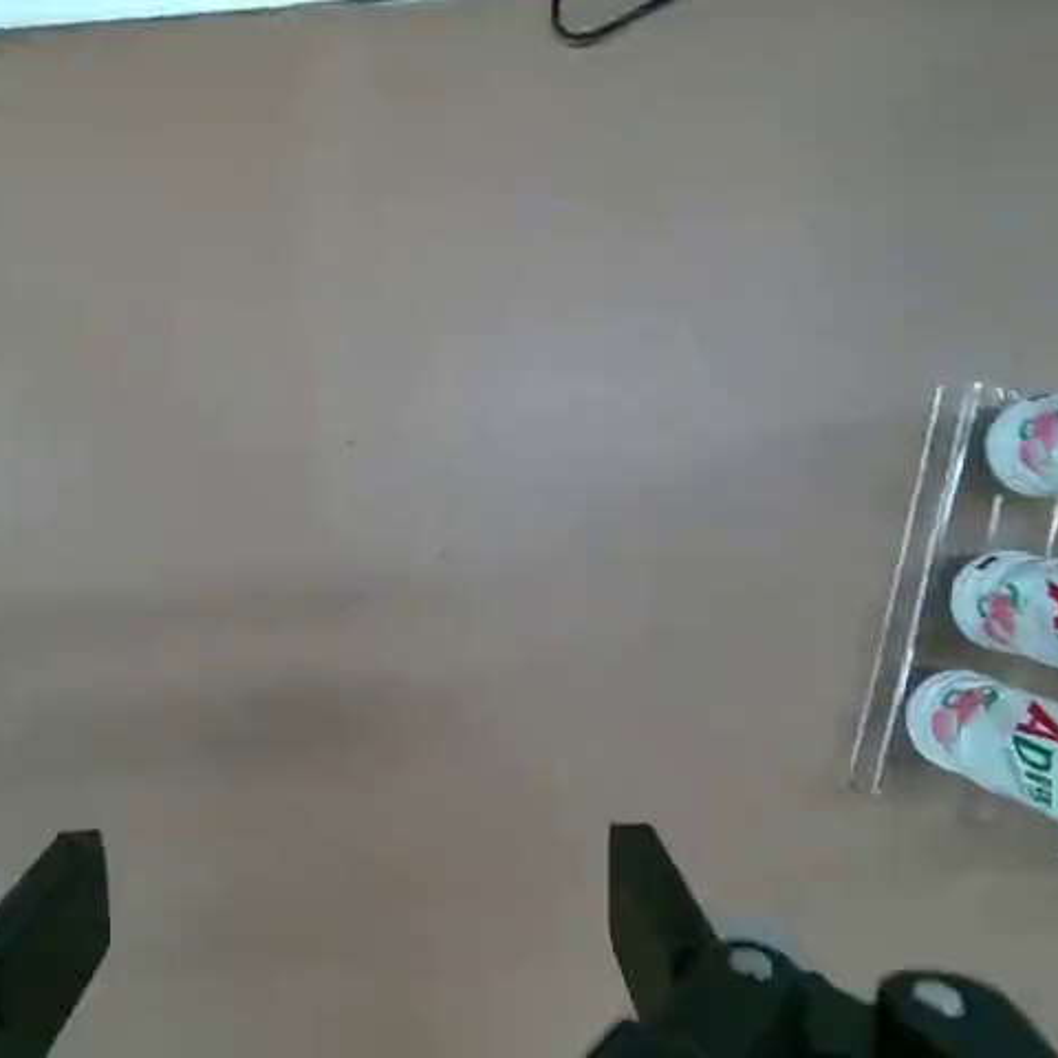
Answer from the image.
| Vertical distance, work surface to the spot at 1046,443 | 5 cm |
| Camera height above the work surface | 60 cm |
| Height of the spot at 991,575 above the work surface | 4 cm |
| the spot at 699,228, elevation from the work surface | 0 cm |
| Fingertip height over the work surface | 45 cm |
